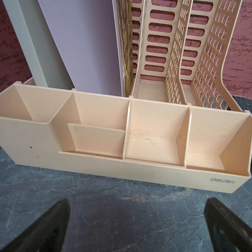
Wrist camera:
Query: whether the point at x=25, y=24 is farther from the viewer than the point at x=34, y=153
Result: No.
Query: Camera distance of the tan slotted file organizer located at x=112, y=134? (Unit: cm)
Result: 19.5
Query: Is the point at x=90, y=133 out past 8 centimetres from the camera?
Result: Yes.
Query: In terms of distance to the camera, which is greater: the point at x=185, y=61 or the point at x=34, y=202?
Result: point at x=185, y=61
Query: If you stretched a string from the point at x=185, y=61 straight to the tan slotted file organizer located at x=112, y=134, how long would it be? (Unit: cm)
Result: 32.3
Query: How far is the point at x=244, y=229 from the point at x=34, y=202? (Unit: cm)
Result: 22.2
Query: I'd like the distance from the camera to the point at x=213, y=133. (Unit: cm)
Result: 20.3
